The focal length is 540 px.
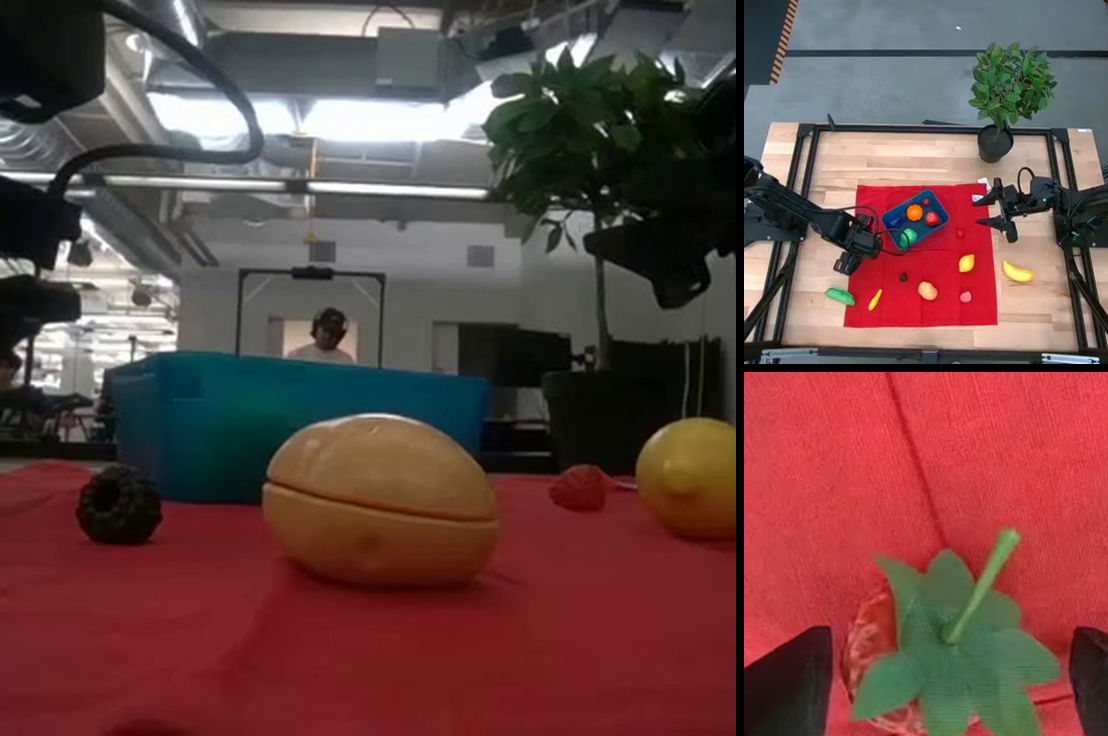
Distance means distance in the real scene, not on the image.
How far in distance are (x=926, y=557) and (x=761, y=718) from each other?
51 mm

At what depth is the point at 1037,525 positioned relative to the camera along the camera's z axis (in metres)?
0.106

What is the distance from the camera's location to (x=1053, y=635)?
11.1 cm

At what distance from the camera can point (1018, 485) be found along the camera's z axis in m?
0.104

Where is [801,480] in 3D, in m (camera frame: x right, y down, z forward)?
(-0.025, -0.015, 0.107)

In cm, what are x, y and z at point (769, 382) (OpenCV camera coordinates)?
(-3.0, -3.3, 10.3)

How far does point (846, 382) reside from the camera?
10.3 centimetres

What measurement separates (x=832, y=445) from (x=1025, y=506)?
4.0 centimetres

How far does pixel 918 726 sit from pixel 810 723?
2.0 centimetres

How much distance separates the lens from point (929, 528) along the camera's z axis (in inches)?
4.24

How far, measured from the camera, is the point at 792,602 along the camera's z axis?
0.113m

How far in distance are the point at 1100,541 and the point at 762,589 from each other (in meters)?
0.070

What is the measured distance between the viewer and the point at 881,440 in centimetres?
10.5

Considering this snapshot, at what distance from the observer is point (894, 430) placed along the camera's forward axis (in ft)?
0.342

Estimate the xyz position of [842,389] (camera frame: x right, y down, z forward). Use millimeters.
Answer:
(-16, -32, 103)

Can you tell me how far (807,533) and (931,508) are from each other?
0.085 ft

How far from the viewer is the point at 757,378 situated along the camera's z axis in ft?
0.337

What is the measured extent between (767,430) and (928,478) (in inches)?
1.31

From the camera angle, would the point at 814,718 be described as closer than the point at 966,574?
Yes
